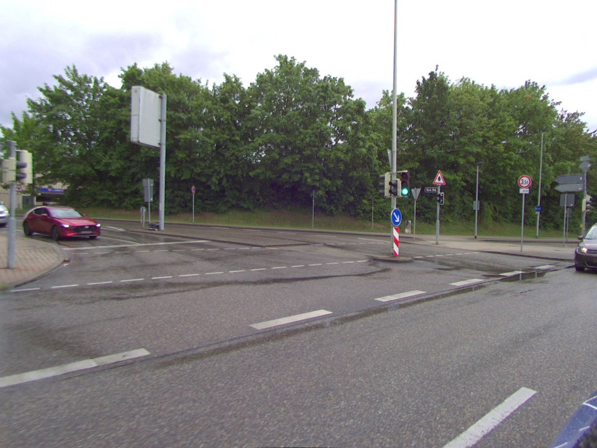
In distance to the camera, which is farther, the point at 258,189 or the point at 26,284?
the point at 258,189

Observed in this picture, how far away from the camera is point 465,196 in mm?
38314

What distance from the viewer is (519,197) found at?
4119cm

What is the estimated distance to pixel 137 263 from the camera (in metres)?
11.1

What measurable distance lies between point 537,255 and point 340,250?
8757 mm

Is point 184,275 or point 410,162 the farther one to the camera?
point 410,162

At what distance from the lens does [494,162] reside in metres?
38.1

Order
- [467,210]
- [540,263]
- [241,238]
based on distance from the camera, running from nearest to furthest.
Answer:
[540,263]
[241,238]
[467,210]

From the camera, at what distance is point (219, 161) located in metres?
33.2

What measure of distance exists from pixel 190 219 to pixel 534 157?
35815 mm

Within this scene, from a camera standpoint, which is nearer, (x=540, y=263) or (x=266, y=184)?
(x=540, y=263)

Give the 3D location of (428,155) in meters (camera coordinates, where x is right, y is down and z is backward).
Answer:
(12.29, -6.29, -35.09)

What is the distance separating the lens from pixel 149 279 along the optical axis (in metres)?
8.64

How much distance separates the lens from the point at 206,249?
14.9 metres

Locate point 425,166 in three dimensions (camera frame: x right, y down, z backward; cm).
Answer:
(1259, -552, -3676)

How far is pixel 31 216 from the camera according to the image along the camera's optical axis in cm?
1763

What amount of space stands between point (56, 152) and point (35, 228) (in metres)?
19.9

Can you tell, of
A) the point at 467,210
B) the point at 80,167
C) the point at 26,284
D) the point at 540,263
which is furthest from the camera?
the point at 467,210

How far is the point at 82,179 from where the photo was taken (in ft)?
129

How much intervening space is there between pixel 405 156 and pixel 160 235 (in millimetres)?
26063

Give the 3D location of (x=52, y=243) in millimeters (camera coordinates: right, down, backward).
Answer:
(-9417, 722, -14131)

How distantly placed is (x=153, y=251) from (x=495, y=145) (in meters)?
33.5

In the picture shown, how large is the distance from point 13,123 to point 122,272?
38.4 m
